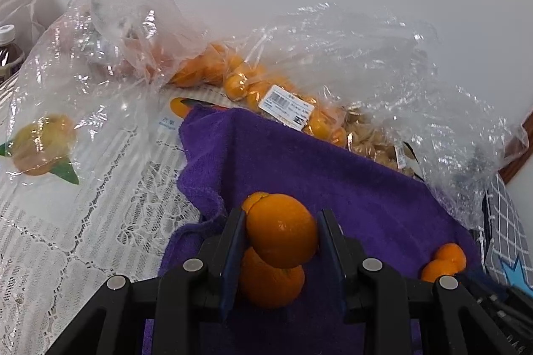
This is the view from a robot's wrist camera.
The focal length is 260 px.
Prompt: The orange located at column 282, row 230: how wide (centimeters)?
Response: Approx. 3 centimeters

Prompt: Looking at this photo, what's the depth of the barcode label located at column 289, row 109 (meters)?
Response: Approx. 0.31 meters

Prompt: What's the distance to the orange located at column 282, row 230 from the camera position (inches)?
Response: Approx. 4 inches

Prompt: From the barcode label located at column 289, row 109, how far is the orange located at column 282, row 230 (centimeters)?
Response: Approx. 22 centimeters

